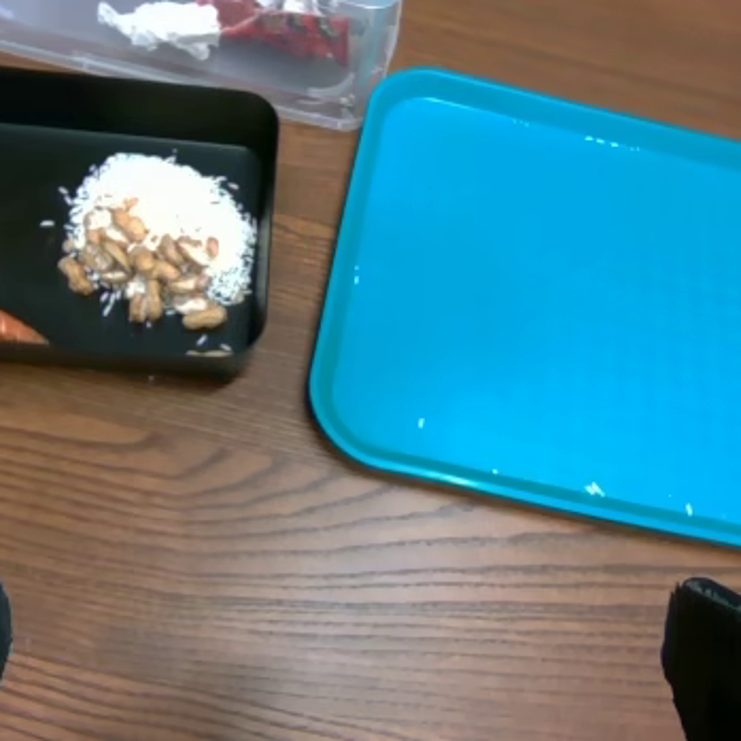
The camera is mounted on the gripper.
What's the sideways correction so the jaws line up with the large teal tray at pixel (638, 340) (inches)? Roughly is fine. 8 in right
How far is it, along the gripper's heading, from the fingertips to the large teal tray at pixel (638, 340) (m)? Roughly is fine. 0.33 m
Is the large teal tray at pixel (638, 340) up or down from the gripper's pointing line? down
